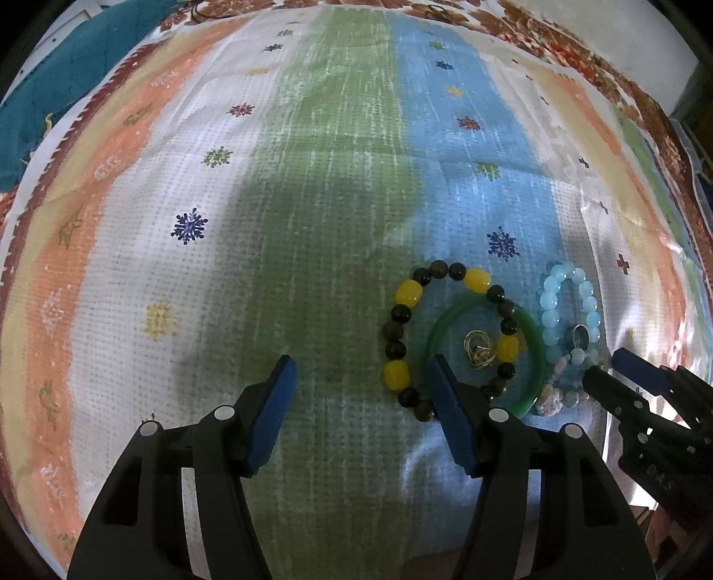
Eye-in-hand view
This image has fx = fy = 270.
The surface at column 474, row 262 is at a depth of 5.7 in.
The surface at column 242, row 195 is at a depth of 5.6 in.
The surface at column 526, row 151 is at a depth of 7.1 in.
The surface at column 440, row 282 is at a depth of 5.5 in.
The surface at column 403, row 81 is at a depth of 7.6 in.
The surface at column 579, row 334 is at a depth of 5.3 in.
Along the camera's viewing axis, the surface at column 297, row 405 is 4.4 in out.
